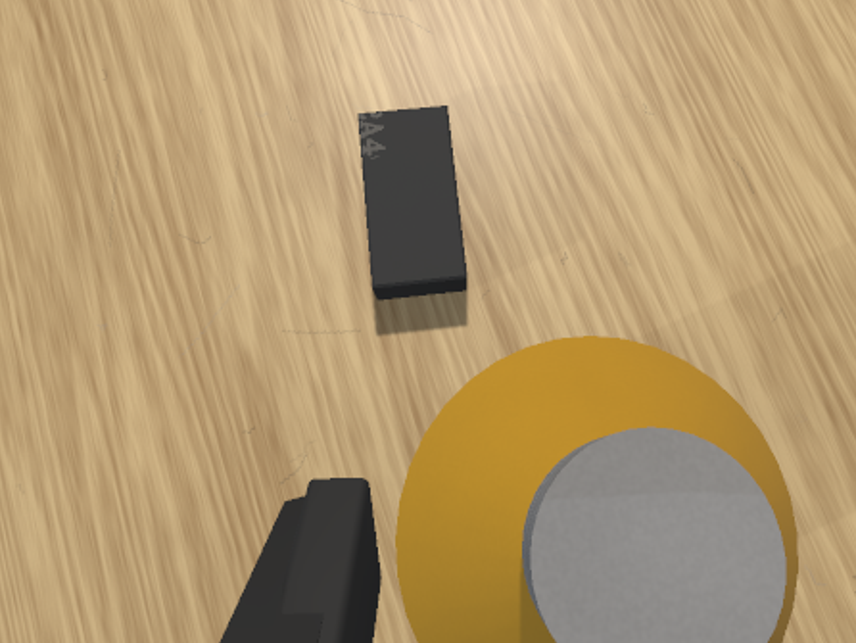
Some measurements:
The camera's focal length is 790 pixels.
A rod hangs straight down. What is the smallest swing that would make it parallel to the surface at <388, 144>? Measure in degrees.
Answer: 90
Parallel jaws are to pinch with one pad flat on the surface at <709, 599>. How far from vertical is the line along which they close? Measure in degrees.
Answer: 0
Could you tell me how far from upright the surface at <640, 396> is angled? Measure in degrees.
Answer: 38
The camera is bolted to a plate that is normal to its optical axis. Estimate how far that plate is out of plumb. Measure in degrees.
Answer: 78
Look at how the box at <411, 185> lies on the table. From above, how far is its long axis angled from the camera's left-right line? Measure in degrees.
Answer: 84
